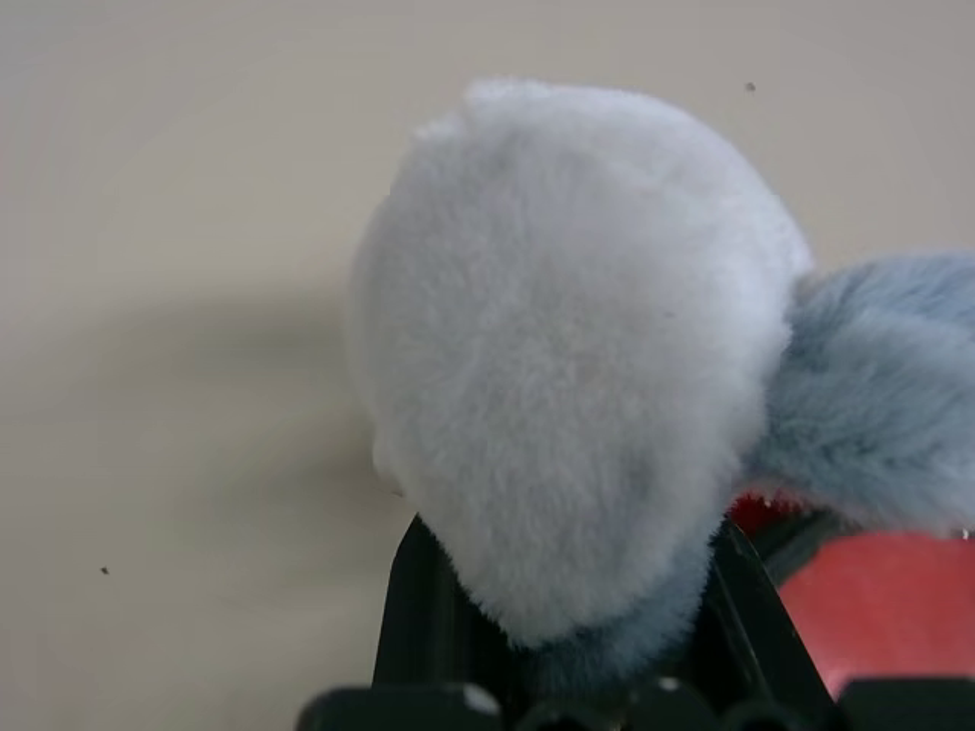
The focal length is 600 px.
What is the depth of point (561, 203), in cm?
6.5
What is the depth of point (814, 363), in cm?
6.2
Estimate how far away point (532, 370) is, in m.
0.06
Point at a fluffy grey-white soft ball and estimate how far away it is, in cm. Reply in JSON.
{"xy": [570, 352], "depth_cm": 6.0}
